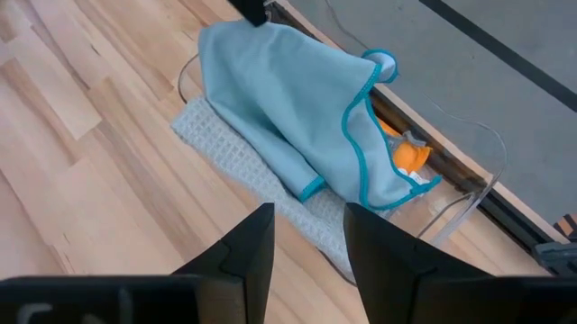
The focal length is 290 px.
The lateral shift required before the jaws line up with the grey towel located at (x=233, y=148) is five centimetres left.
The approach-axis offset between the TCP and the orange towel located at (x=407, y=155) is twenty centimetres.
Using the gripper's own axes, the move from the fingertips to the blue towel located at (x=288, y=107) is one centimetre left, one centimetre up and eighteen centimetres forward.
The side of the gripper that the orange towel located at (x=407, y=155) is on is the right.
